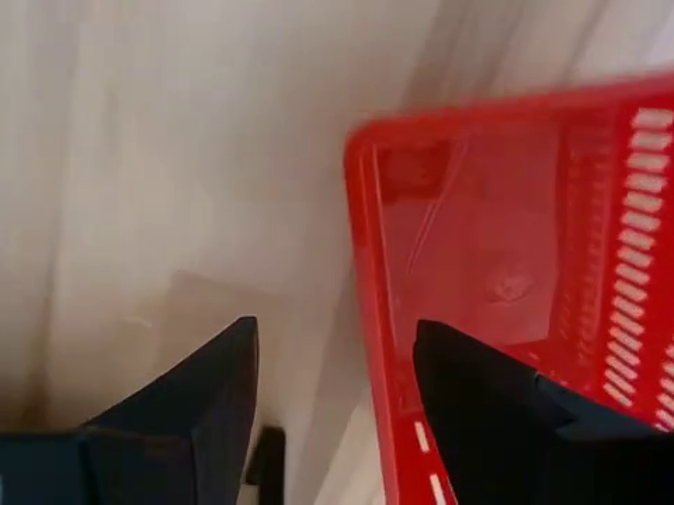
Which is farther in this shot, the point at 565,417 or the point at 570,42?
the point at 570,42

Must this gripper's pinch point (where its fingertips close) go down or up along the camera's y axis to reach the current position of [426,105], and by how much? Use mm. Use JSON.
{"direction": "up", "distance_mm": 72}

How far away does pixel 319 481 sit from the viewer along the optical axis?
0.229m

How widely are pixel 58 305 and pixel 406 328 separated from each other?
0.477 feet

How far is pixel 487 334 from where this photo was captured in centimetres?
19.8

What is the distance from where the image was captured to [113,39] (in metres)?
0.147

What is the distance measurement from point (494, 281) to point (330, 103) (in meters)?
0.096

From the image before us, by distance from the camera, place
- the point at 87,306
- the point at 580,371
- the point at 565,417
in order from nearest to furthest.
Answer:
the point at 565,417
the point at 87,306
the point at 580,371

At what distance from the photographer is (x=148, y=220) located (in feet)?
0.560

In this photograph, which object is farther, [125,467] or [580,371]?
[580,371]

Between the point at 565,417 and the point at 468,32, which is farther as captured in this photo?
the point at 468,32

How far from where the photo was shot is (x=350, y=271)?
0.612ft

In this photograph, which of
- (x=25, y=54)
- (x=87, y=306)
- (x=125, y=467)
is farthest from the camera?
(x=87, y=306)

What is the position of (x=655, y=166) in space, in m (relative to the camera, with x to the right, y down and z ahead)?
(0.115, -0.031, 0.175)

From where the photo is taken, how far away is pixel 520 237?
183mm

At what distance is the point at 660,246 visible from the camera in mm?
185

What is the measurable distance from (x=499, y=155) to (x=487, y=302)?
2.37 inches

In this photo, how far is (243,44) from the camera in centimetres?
15.1

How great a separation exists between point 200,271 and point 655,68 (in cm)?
18.1

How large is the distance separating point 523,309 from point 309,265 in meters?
0.091

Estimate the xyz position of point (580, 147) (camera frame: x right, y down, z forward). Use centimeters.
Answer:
(8.8, -3.8, 17.2)

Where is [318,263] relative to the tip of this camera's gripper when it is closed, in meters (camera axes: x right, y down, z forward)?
(-0.009, -0.015, 0.074)

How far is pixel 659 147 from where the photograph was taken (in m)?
0.173

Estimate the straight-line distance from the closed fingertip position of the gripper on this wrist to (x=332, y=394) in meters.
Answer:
0.110

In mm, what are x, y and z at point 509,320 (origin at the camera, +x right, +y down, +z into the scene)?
(71, 29, 197)

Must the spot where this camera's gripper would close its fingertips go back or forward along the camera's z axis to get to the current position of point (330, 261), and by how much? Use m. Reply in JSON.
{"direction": "forward", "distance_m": 0.075}

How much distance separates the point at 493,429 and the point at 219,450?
0.043 m
